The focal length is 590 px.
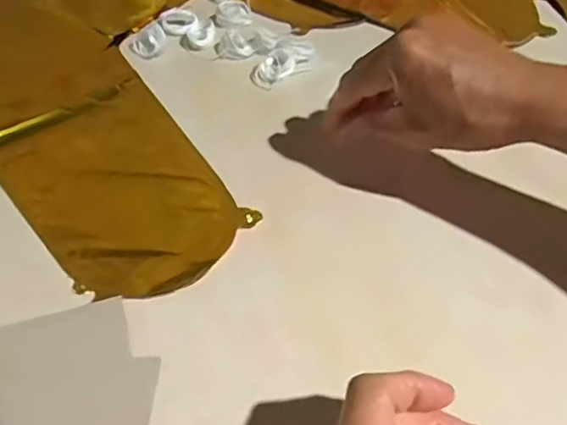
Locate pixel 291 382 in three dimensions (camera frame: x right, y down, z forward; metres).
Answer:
(0.005, 0.093, 0.323)

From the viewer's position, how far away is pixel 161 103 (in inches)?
18.93

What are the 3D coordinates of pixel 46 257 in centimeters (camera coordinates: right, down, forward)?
(-15.0, 2.9, 37.4)

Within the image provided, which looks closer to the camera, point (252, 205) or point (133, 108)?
point (252, 205)

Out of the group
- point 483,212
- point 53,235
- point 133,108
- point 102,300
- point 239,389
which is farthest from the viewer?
point 133,108

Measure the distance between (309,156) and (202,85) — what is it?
0.391 ft

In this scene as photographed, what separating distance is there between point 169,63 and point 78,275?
22.9 cm

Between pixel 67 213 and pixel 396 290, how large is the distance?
0.22 m

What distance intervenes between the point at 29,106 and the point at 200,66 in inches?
5.70

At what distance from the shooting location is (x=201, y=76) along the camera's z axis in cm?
50.8

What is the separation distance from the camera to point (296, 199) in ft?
1.35

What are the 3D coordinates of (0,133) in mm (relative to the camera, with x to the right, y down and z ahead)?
(-217, -61, 453)

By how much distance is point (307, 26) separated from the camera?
0.58 metres

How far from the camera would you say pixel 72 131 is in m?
0.46

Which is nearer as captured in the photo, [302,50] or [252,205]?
[252,205]

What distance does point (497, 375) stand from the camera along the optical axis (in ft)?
1.11

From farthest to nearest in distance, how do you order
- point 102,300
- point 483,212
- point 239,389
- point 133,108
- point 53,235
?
point 133,108, point 483,212, point 53,235, point 102,300, point 239,389

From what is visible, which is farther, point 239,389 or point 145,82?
point 145,82

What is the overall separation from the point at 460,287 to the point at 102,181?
0.25 m

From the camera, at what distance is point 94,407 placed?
0.31 meters

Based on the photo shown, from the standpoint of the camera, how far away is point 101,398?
1.027 ft

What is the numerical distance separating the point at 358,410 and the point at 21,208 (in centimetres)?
27.8

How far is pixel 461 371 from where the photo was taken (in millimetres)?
339
